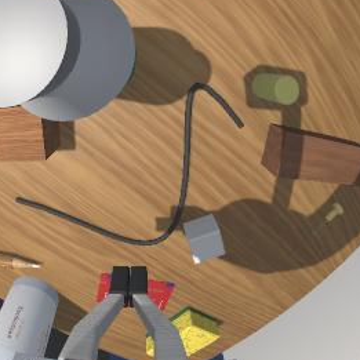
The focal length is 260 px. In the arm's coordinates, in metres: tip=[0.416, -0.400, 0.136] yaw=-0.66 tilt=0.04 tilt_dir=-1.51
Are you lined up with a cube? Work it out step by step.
Cube: pixel (204, 237)
Spot straight below the gripper: (133, 193)
Error right in the picture ≈ 0.062 m
Error up in the picture ≈ -0.031 m
Picture right, in the arm's axes = (cos(yaw), sin(yaw)) = (cos(-0.66), sin(-0.66)) = (0.790, -0.613)
Picture up, in the arm's axes = (-sin(yaw), cos(yaw)) = (0.613, 0.790)
Move = error right · picture right + error up · picture up = 0.062 · (0.790, -0.613) + (-0.031) · (0.613, 0.790) = (0.030, -0.062) m
Target = tip + move = (0.416, -0.400) + (0.030, -0.062) = (0.446, -0.462) m
Distance to move = √(0.030² + (-0.062)²) = 0.069 m
Lined up (within 0.02 m)? 0.069 ≥ 0.02, so no
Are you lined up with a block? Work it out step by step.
Block: pixel (23, 135)
Spot straight below the gripper: (133, 193)
Error right in the picture ≈ -0.076 m
Error up in the picture ≈ 0.067 m
Picture right, in the arm's axes = (cos(yaw), sin(yaw)) = (cos(-0.66), sin(-0.66)) = (0.790, -0.613)
Picture up, in the arm's axes = (-sin(yaw), cos(yaw)) = (0.613, 0.790)
Move = error right · picture right + error up · picture up = -0.076 · (0.790, -0.613) + 0.067 · (0.613, 0.790) = (-0.019, 0.100) m
Target = tip + move = (0.416, -0.400) + (-0.019, 0.100) = (0.397, -0.300) m
Distance to move = √((-0.019)² + 0.100²) = 0.102 m
Lined up (within 0.02 m)? 0.102 ≥ 0.02, so no
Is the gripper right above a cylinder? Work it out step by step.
Cylinder: pixel (276, 87)
Spot straight below the gripper: (133, 193)
Error right in the picture ≈ 0.102 m
Error up in the picture ≈ 0.100 m
Picture right, in the arm's axes = (cos(yaw), sin(yaw)) = (cos(-0.66), sin(-0.66)) = (0.790, -0.613)
Picture up, in the arm's axes = (-sin(yaw), cos(yaw)) = (0.613, 0.790)
Move = error right · picture right + error up · picture up = 0.102 · (0.790, -0.613) + 0.100 · (0.613, 0.790) = (0.142, 0.016) m
Target = tip + move = (0.416, -0.400) + (0.142, 0.016) = (0.558, -0.384) m
Distance to move = √(0.142² + 0.016²) = 0.143 m
Lined up (within 0.02 m)? 0.143 ≥ 0.02, so no
